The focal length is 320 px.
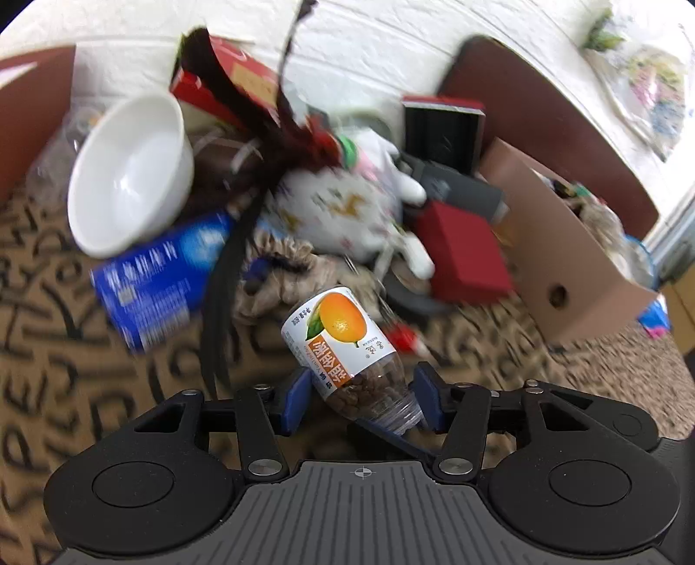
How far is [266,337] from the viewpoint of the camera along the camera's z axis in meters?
0.193

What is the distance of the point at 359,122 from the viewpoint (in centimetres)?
33.9

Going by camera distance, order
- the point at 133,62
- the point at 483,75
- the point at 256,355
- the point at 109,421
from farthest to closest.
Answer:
the point at 483,75 > the point at 133,62 > the point at 256,355 > the point at 109,421

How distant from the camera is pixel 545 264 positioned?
1.071ft

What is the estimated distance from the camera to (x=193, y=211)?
0.207 meters

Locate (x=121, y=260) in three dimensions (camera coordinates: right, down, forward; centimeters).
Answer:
(-14.5, -2.1, 15.8)

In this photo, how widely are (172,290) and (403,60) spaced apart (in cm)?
36.7

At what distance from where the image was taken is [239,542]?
3.9cm

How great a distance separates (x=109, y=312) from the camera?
140 mm

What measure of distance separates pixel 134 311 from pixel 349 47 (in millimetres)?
353

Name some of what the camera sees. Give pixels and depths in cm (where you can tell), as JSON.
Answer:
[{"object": "orange-label bottle", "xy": [343, 339], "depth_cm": 13.3}, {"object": "lettered carpet", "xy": [52, 348]}]

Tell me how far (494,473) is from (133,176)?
10.63 inches

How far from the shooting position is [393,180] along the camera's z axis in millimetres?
285

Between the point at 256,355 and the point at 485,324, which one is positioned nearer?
the point at 256,355

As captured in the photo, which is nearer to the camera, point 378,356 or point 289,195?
point 378,356

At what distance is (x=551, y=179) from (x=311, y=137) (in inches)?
17.56

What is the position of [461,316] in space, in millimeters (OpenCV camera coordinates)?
(93, 20, 284)

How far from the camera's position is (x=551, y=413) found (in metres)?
0.080
